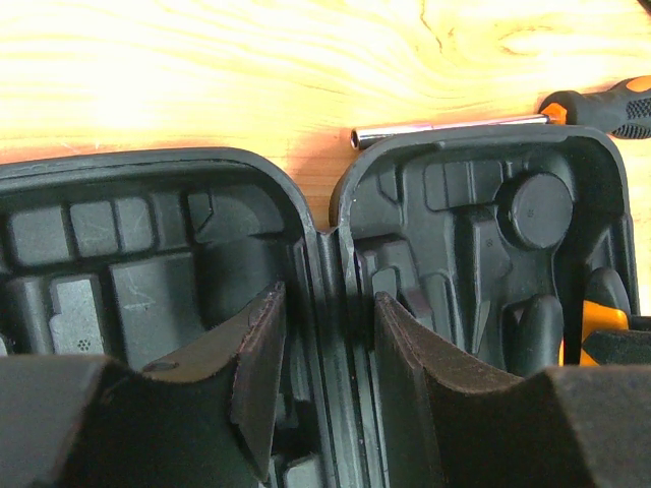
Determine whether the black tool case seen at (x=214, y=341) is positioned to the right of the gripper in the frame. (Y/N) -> N.
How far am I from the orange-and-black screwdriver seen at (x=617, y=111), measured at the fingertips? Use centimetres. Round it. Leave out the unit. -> 16
